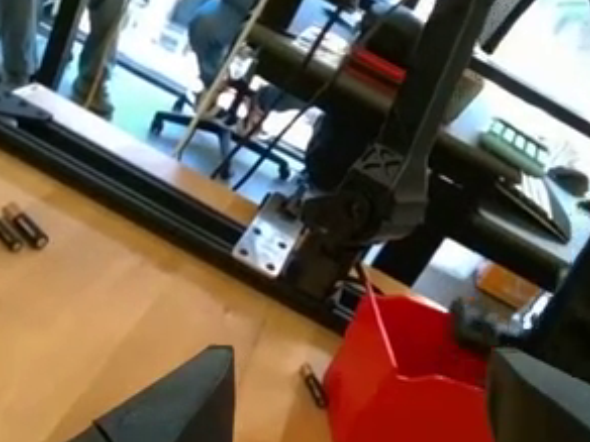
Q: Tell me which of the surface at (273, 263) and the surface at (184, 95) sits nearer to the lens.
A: The surface at (273, 263)
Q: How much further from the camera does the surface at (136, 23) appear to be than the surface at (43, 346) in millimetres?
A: 2897 millimetres
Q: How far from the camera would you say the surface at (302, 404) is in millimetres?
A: 521 millimetres
